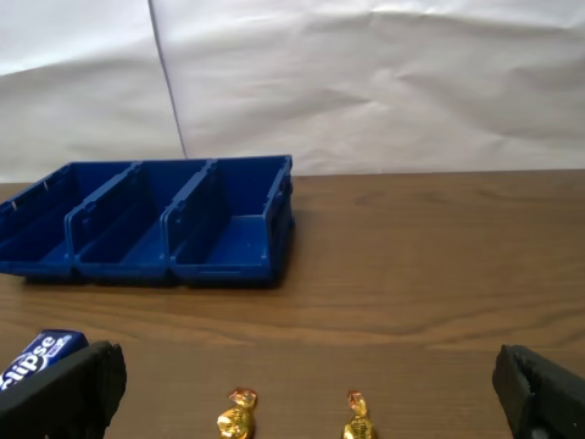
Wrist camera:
How far from the blue pack located at (29, 360) is the point at (188, 321)? I need it in centimetres.
12.0 cm
Give the 3D distance separating the point at (149, 61) and the point at (201, 54). I need it in centimetres.
7.7 cm
Which lies at the greater depth: the point at (552, 274) or the blue pack located at (29, 360)?
the point at (552, 274)
Estimate how far from the lens the point at (188, 321) is. I need it in centimetres.
36.8 cm
Can you tell how far the point at (201, 54) is from the camera? I need it in centimetres.
55.6 cm
